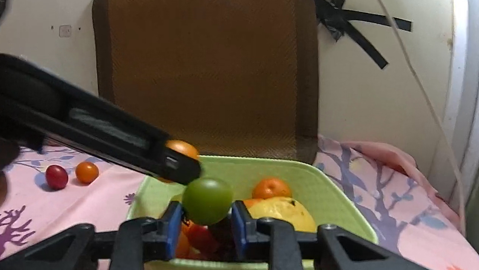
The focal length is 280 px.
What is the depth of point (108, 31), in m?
0.459
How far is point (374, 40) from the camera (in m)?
0.381
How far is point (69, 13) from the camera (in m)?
0.476
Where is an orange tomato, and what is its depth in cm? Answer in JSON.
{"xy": [269, 187], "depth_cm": 26.6}
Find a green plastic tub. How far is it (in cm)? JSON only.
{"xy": [328, 204], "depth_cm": 23.5}
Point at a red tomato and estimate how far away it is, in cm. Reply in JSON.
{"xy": [55, 175], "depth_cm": 29.7}
